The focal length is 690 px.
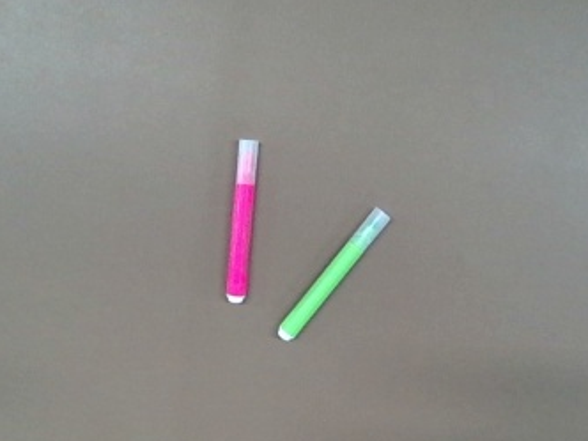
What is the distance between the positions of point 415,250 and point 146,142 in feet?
0.781

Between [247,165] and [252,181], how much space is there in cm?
1.3

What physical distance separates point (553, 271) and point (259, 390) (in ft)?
0.871

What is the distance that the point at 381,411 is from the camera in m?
0.583

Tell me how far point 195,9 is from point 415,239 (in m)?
0.255

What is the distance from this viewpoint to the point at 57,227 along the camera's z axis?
1.857 ft

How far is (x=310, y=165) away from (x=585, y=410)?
316 millimetres

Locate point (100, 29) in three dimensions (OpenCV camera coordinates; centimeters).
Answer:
(-15.5, -15.1, 55.6)

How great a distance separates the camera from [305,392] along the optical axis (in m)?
0.581

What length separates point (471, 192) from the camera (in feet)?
1.878

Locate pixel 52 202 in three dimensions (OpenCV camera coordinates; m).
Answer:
(-0.201, -0.015, 0.565)

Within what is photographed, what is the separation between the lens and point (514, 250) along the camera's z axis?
0.576 meters

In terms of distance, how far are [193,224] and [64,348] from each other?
0.512 ft

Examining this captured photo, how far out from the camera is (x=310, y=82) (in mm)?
563

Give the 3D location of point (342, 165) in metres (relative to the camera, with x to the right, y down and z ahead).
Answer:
(0.039, -0.043, 0.569)

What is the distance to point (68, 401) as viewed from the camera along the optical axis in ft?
1.890

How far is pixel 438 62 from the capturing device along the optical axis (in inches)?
22.22

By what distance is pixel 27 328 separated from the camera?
1.874 ft
